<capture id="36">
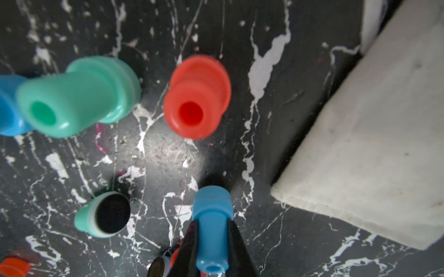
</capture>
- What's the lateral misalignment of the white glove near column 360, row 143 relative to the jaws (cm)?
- right by 8 cm
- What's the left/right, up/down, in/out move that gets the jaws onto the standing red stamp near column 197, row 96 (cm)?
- left by 1 cm, up by 8 cm and back by 2 cm
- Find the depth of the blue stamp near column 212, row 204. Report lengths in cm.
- 9 cm
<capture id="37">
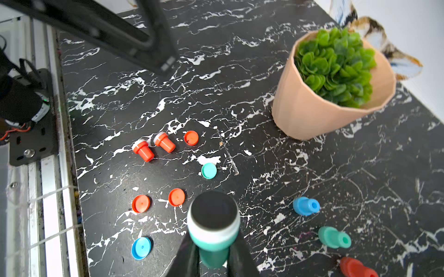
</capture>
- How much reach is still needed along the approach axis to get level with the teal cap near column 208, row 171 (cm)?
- 16 cm
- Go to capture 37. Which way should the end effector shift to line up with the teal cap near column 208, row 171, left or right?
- left
